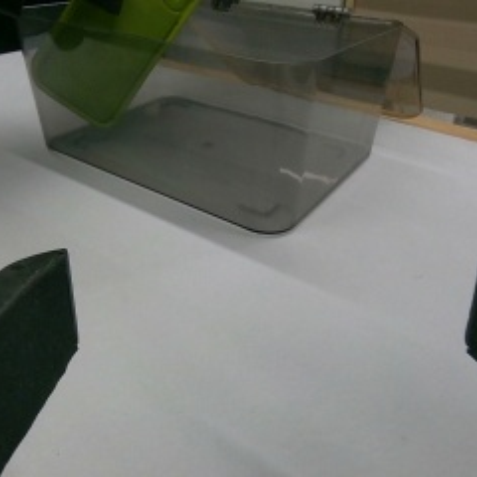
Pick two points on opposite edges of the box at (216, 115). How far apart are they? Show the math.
True size ≈ 25.3 cm
Endpoints: (37, 104), (376, 126)
Size in the image = √((376 − 37)² + (126 − 104)²) = 340 px
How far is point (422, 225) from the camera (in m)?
0.272
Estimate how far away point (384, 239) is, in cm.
25.8
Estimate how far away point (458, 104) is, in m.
1.337
